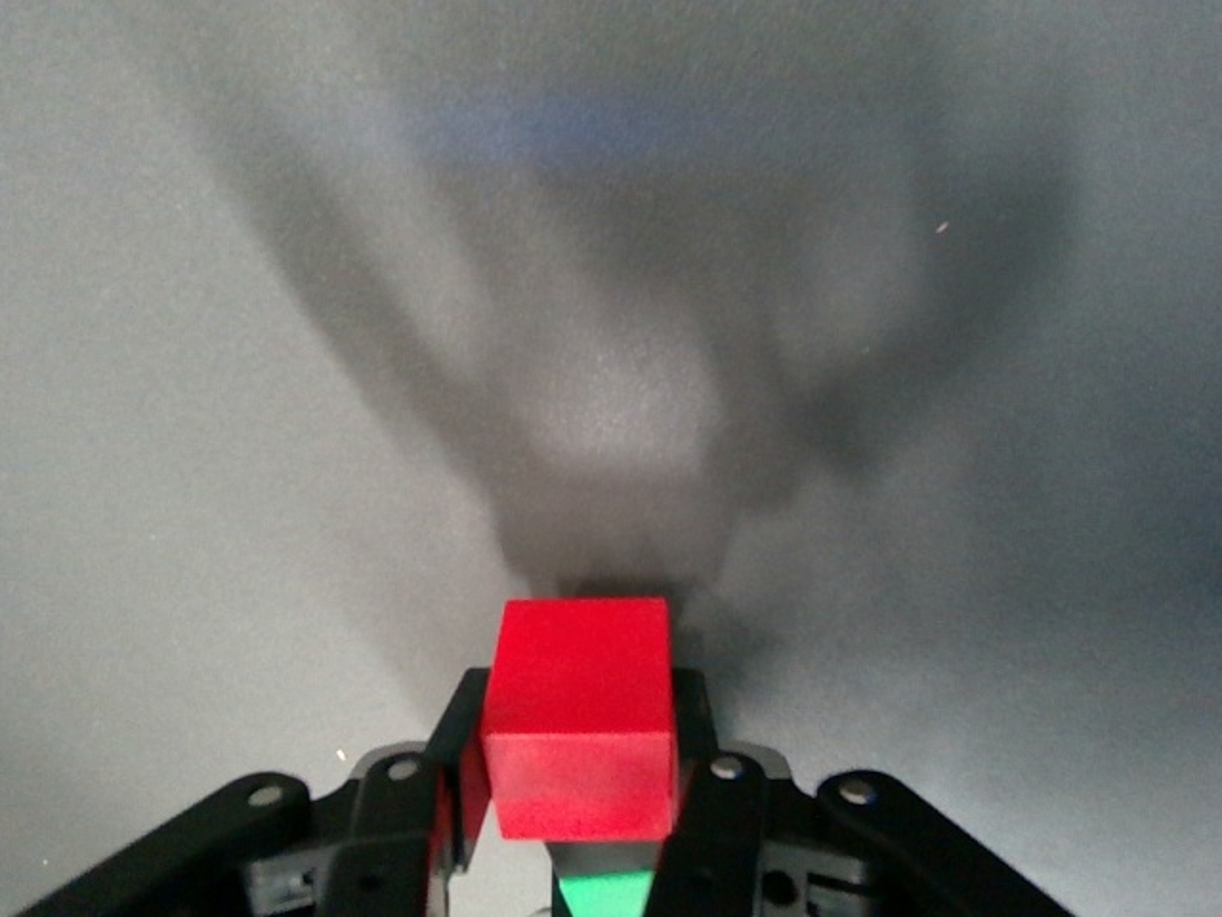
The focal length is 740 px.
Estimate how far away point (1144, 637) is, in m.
0.174
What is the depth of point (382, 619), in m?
0.182
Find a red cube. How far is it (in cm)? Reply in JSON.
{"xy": [579, 705], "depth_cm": 12.9}
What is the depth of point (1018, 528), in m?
0.157
